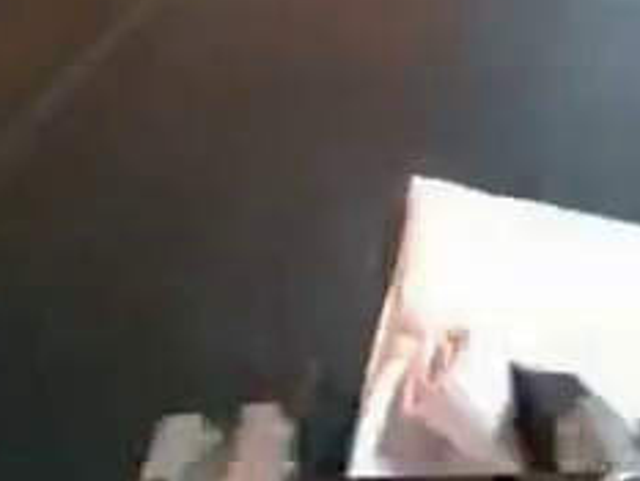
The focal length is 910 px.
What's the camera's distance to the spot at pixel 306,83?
approximately 35.3 cm

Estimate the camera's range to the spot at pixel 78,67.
approximately 34.5 cm

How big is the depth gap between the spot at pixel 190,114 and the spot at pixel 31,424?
approximately 11.2 cm

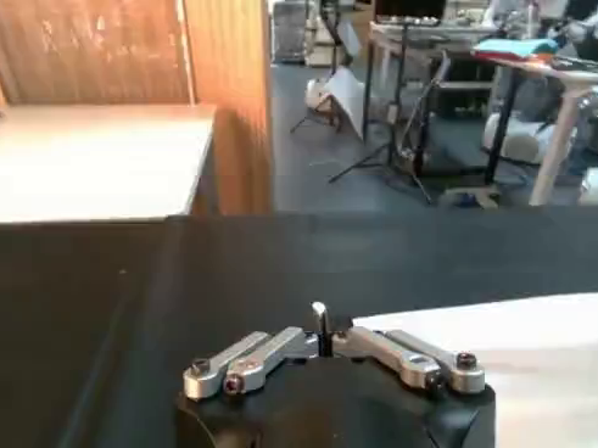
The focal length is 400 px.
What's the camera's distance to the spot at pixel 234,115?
approximately 99.9 cm

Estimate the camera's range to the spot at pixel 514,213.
approximately 54.2 cm

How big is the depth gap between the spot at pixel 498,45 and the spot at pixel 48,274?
approximately 139.3 cm

